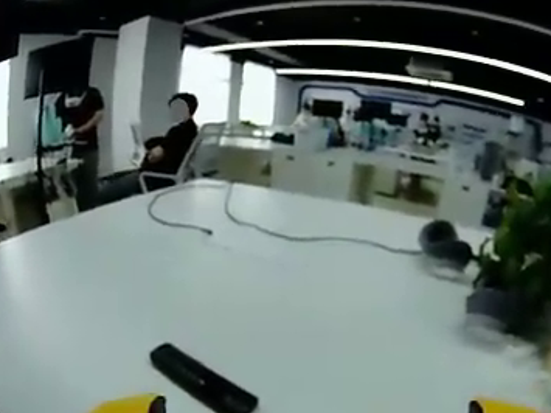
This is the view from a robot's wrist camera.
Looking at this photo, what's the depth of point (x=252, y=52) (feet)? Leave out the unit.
17.7
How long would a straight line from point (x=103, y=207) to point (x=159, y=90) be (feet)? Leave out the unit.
10.5
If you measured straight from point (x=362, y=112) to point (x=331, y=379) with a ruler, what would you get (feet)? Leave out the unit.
18.2
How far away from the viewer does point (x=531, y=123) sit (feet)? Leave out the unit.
14.0
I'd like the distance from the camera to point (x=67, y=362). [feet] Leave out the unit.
1.1
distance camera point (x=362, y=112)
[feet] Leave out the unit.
17.6
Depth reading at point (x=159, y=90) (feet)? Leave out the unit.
12.1
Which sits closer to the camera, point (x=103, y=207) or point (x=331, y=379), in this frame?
point (x=331, y=379)
